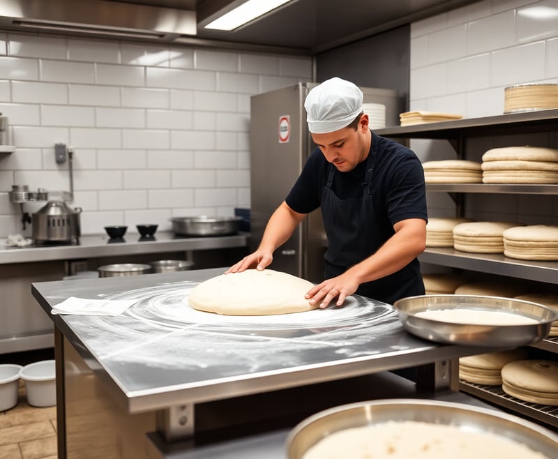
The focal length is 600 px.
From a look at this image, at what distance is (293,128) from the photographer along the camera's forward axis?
388 centimetres

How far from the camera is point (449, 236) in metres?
3.21

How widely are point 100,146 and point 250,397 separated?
328cm

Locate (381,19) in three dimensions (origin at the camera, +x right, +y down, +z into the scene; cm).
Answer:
(68, -141, 402)

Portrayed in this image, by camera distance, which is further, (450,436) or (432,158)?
(432,158)

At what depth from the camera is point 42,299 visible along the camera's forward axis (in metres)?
2.00

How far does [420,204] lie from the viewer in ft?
6.79

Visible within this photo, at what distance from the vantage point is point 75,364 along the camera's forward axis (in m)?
1.93

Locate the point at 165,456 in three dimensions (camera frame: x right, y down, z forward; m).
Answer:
(-0.22, 0.43, 1.15)

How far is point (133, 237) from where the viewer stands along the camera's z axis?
4.32 metres

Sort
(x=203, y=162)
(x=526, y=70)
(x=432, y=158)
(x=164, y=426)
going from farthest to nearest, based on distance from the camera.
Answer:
(x=203, y=162)
(x=432, y=158)
(x=526, y=70)
(x=164, y=426)

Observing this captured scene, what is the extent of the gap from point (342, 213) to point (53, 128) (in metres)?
2.70

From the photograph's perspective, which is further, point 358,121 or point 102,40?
point 102,40

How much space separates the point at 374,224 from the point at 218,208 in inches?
108

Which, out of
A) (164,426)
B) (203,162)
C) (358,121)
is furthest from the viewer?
(203,162)

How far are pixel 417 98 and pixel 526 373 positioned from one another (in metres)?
1.98

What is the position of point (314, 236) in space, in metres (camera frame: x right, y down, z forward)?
(0.23, 0.05, 3.96)

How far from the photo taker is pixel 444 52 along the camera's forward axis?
374cm

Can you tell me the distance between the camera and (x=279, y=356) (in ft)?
4.21

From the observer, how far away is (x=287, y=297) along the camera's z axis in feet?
5.75

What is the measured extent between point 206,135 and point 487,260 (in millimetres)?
2656

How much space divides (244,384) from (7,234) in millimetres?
3458

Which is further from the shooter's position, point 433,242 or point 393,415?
point 433,242
